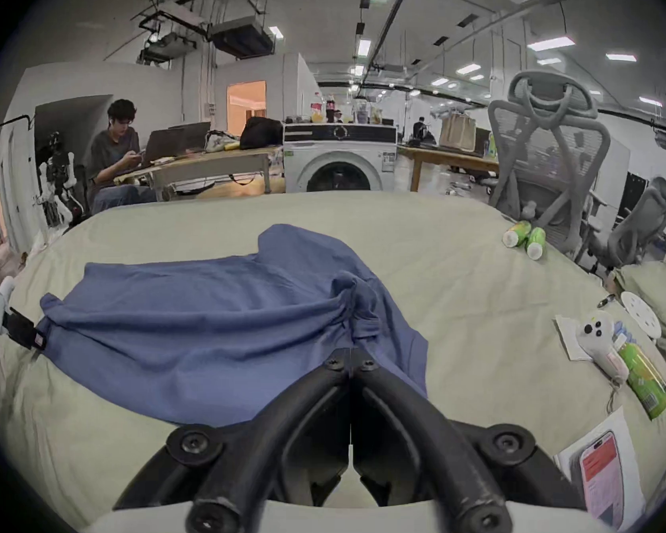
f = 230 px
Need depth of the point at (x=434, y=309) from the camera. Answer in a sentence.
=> The point at (x=434, y=309) sits about 282 millimetres away.
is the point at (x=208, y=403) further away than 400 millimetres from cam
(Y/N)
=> N
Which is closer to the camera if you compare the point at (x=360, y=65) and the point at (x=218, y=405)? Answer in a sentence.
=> The point at (x=218, y=405) is closer.
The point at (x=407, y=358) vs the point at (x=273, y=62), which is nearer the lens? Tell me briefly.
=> Looks like the point at (x=407, y=358).
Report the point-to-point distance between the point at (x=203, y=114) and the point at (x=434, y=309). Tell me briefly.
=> 6410 millimetres or so.
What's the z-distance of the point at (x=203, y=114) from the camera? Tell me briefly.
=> Depth: 4181 millimetres.
